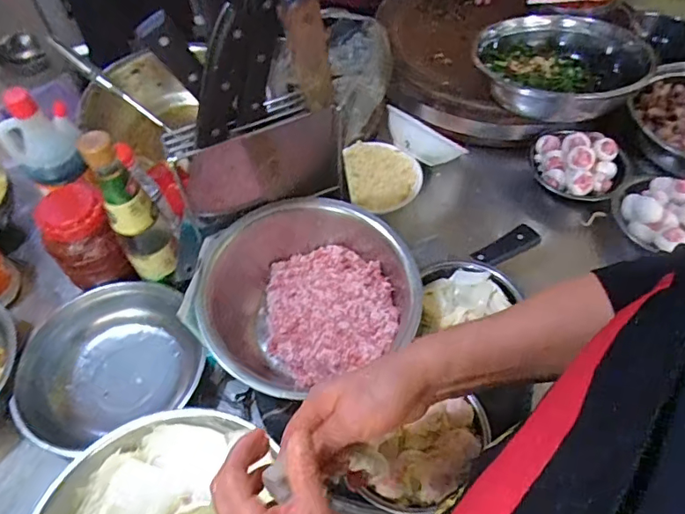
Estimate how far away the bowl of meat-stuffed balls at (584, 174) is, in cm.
76.5
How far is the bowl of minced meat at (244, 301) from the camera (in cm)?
58.3
